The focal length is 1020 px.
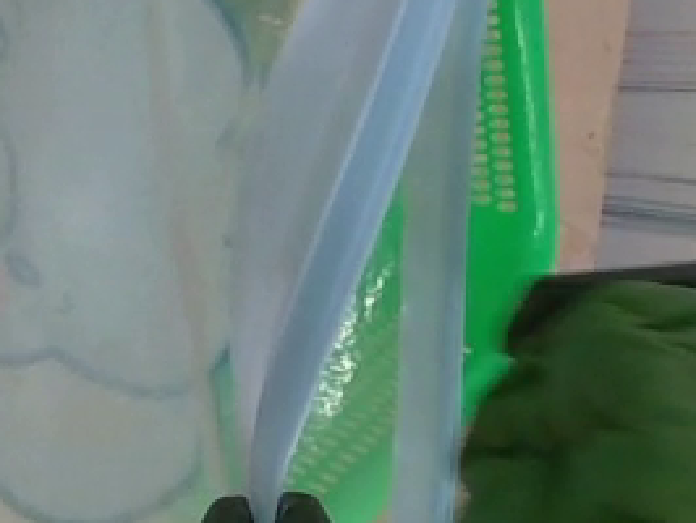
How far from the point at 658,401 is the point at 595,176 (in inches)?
26.24

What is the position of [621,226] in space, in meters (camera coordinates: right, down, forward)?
(0.226, -0.031, 0.879)

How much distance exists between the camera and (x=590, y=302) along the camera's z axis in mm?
173

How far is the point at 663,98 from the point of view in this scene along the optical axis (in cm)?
86.0

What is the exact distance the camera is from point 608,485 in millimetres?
147

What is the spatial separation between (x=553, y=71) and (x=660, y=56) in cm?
19.4

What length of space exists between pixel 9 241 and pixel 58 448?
87 mm

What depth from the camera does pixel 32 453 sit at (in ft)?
1.234

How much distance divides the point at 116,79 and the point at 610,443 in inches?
9.90

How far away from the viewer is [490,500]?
6.62 inches

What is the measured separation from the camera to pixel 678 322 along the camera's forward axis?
163mm

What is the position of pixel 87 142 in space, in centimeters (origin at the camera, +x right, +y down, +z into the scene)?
(-9.2, -4.2, 35.1)

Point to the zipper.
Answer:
(341, 197)

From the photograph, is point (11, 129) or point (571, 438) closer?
point (571, 438)

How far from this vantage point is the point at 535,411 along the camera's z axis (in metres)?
0.170

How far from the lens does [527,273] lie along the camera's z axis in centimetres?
51.7
